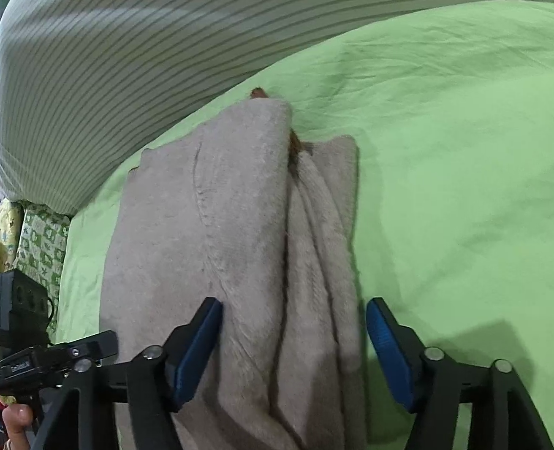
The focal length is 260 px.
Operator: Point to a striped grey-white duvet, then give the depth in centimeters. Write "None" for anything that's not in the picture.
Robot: (148, 41), 15.6cm
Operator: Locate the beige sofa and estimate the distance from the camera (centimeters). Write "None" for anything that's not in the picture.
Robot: None
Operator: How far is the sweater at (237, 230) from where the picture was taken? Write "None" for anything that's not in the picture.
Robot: The camera is separated from the sweater at (237, 230) by 12.2cm.
